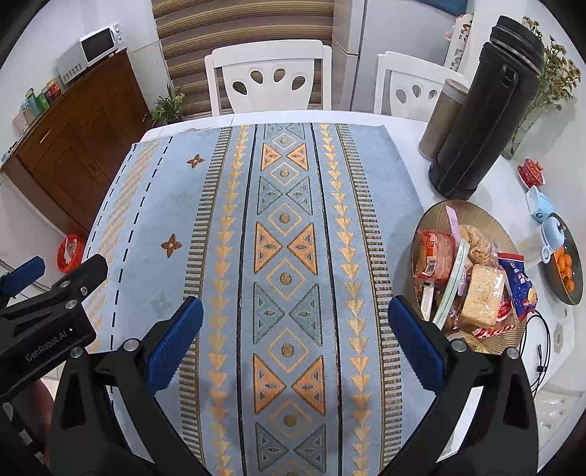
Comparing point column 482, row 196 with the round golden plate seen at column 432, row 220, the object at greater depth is point column 482, row 196.
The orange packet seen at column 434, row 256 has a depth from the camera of 24 centimetres.
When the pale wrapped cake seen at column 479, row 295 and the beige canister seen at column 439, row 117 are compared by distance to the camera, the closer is the pale wrapped cake.
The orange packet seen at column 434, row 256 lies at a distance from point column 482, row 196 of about 34 centimetres.
